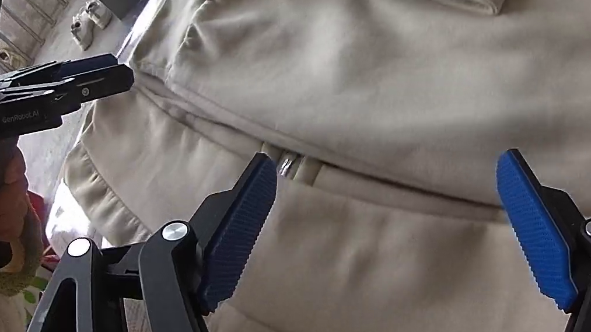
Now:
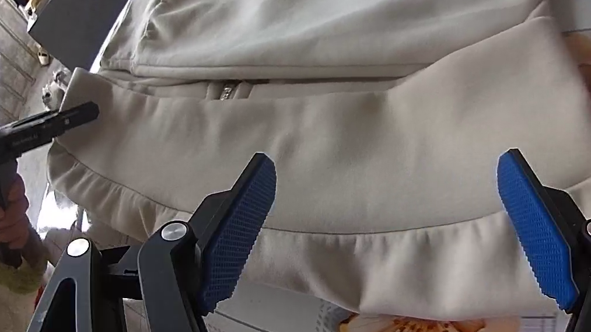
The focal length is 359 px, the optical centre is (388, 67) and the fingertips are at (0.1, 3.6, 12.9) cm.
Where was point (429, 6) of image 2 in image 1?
[556, 135]
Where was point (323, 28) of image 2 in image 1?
[424, 131]
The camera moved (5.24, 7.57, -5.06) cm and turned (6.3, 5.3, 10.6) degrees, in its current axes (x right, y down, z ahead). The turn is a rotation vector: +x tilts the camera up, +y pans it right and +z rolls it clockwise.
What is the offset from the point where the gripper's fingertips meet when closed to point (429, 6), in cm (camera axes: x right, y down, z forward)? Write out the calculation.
Same point in image 1: (556, 135)
Lens distortion: large, but it has little effect on this depth
Corrected for the turn = (556, 135) rotated by (-6.3, -5.3, -10.6) degrees = (533, 144)
Disparity in y = 144 − 6 = 138 px
Pixels from centre = 144 − 67 = 77 px
Depth = (focal length × move down − pixels from centre × move ahead) / disparity = (359 × 7.57 − 77 × (-5.06)) / 138 = (2717.63 − (-389.62)) / 138 = 3107.25 / 138 = 22.5 cm
Right of the camera = (x − centre x) × depth / focal length = (429 − 388) × 22.5 / 359 = 2.6 cm
Down from the camera = (y − centre y) × depth / focal length = (6 − 67) × 22.5 / 359 = -3.8 cm
Offset = (right, down, depth) − fingertips = (2.6, -3.8, 22.5) − (0.1, 3.6, 12.9) = (2.5, -7.4, 9.6) cm
Between the fingers? no
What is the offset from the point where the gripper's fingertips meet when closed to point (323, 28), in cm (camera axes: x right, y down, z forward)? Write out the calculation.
Same point in image 1: (424, 131)
Lens distortion: small
Corrected for the turn = (424, 131) rotated by (-6.3, -5.3, -10.6) degrees = (406, 167)
Disparity in y = 167 − 28 = 139 px
Pixels from centre = 167 − 67 = 100 px
Depth = (focal length × move down − pixels from centre × move ahead) / disparity = (359 × 7.57 − 100 × (-5.06)) / 139 = (2717.63 − (-506)) / 139 = 3223.63 / 139 = 23.2 cm
Right of the camera = (x − centre x) × depth / focal length = (323 − 388) × 23.2 / 359 = -4.2 cm
Down from the camera = (y − centre y) × depth / focal length = (28 − 67) × 23.2 / 359 = -2.5 cm
Offset = (right, down, depth) − fingertips = (-4.2, -2.5, 23.2) − (0.1, 3.6, 12.9) = (-4.3, -6.1, 10.3) cm
Between the fingers? no
